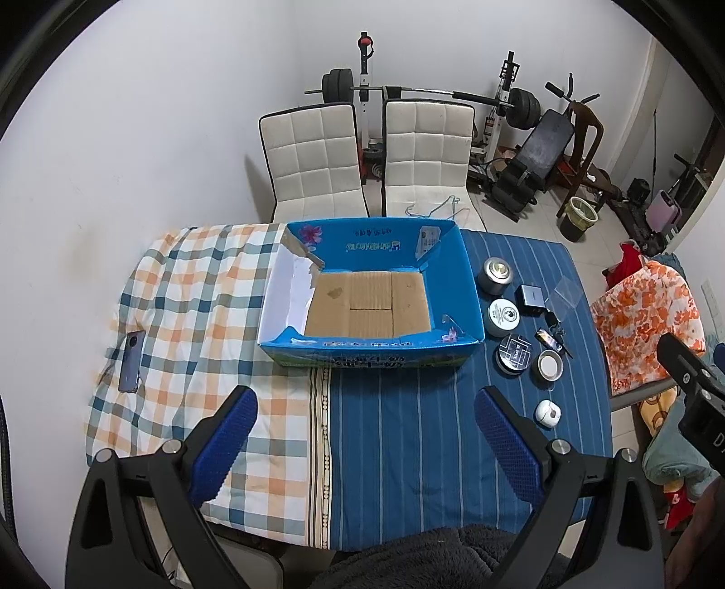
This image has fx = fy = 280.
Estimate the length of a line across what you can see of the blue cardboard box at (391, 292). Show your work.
Physical size: about 33.7 cm
Edge pixels: (266, 292), (476, 292)
Size in pixels = 476 - 266 = 210 px
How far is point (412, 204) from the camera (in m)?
1.099
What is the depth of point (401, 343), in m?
0.465
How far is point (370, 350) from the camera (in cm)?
38.0
